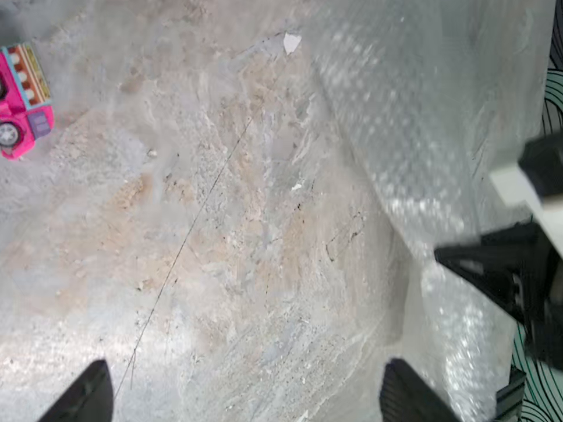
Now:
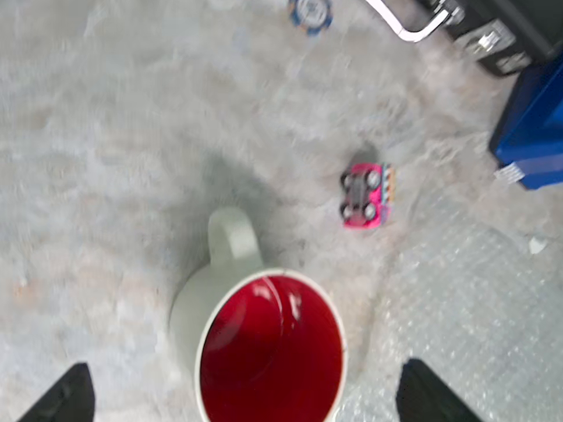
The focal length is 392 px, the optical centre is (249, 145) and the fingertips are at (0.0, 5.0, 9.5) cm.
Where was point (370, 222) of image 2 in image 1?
[18, 144]
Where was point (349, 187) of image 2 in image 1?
out of view
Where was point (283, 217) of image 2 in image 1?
out of view
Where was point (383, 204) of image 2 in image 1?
[31, 109]
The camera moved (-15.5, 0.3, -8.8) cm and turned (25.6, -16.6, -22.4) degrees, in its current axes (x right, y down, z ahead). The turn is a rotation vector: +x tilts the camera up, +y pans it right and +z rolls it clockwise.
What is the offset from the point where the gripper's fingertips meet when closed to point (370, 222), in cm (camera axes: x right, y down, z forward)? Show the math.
In image 1: (18, 144)
Lens distortion: small
Corrected for the turn = (18, 144) rotated by (-25.6, 16.6, 22.4) degrees = (126, 251)
Parallax in x = 126 - 370 = -244 px
Pixels from centre = 126 - 249 = -123 px
Depth = (focal length * move right - pixels from centre * move ahead) / parallax = (392 * (-15.5) - (-123) * (-8.8)) / (-244) = (-6076 - 1082.4) / (-244) = -7158.4 / (-244) = 29.3 cm
Right of the camera: about 9.1 cm
Down from the camera: about 5.3 cm
Offset = (right, down, depth) - fingertips = (9.1, 5.3, 29.3) - (0.0, 5.0, 9.5) = (9.1, 0.3, 19.8) cm
Is that point where the fingertips would close? no
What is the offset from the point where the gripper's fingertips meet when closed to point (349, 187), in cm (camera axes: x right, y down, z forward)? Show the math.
In image 1: out of view, so can't triangulate
Estimated depth: about 31.5 cm
Right of the camera: about 8.1 cm
Down from the camera: about 3.1 cm
Offset = (right, down, depth) - fingertips = (8.1, 3.1, 31.5) - (0.0, 5.0, 9.5) = (8.1, -1.9, 22.0) cm
Is that point where the fingertips would close? no
